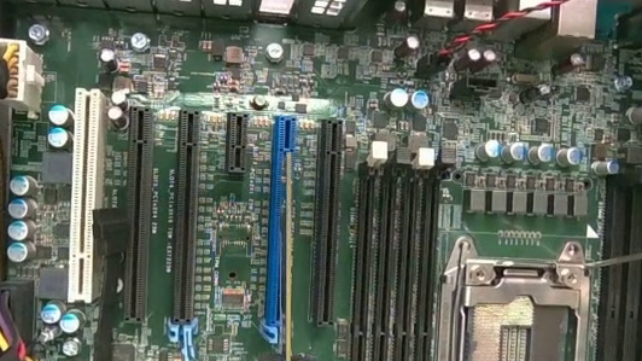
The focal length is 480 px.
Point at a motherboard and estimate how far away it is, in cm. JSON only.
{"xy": [344, 199], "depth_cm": 21.7}
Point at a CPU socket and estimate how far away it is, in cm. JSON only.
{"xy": [513, 331], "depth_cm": 22.5}
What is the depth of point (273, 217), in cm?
20.5
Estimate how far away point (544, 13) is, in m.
0.195
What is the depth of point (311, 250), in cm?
21.5
